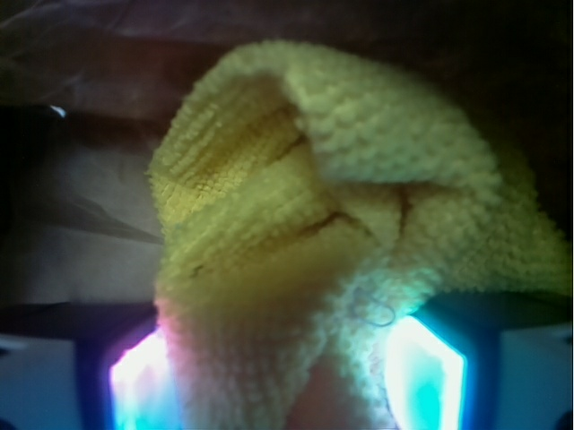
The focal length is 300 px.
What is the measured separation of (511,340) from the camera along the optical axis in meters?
0.043
